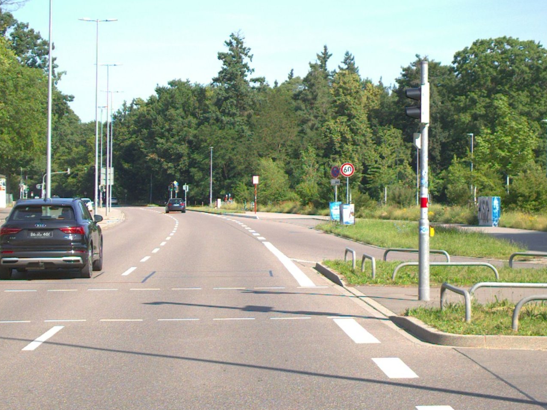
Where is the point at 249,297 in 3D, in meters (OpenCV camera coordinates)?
(-0.36, 1.40, 22.34)

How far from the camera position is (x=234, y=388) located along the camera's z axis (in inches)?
449

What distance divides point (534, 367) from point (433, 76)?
358 inches

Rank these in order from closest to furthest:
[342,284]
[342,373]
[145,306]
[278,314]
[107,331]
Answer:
1. [342,373]
2. [107,331]
3. [278,314]
4. [145,306]
5. [342,284]

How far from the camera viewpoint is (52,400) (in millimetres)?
10774

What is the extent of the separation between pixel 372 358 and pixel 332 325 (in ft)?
12.3

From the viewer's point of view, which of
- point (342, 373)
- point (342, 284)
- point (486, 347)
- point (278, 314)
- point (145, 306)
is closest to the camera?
point (342, 373)

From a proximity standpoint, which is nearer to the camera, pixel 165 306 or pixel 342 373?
pixel 342 373

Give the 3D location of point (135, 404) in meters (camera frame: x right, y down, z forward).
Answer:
(-1.01, 1.44, 10.65)

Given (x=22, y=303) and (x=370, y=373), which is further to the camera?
(x=22, y=303)

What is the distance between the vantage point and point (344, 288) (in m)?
24.2

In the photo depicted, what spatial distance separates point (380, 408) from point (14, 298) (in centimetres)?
1307

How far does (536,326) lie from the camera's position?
49.1 feet

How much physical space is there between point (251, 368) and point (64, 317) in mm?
6557

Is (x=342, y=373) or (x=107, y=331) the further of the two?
(x=107, y=331)

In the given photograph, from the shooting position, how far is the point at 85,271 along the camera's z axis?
30279 mm

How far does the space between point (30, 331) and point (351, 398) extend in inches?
265

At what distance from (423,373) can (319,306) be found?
8.34 metres

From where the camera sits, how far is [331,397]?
10939 mm

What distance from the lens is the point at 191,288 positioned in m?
24.7

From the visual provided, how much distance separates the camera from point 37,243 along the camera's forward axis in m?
27.0

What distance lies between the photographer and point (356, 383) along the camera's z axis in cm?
1169

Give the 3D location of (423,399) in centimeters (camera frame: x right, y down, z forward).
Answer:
(110, 142, 1079)
